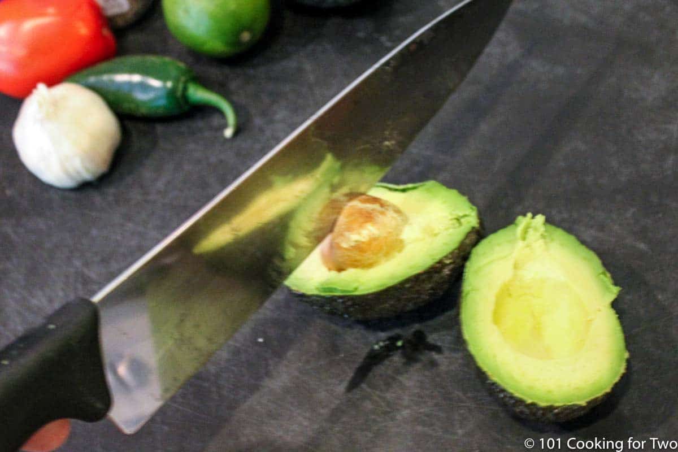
[request] Distance of the jalapeno stem from the lens? A rough figure will do.
[reply] 20 inches
[request] distance from camera to the garlic bulb? A rough figure will do.
[reply] 19 inches
[request] Hey, which is nearer the camera, pixel (605, 328) or pixel (499, 182)?
[reply] pixel (605, 328)
[request] How far do you reckon the jalapeno stem at (213, 101) is from the garlic bulb at (66, 134)? A rough figure will do.
[reply] 3 inches
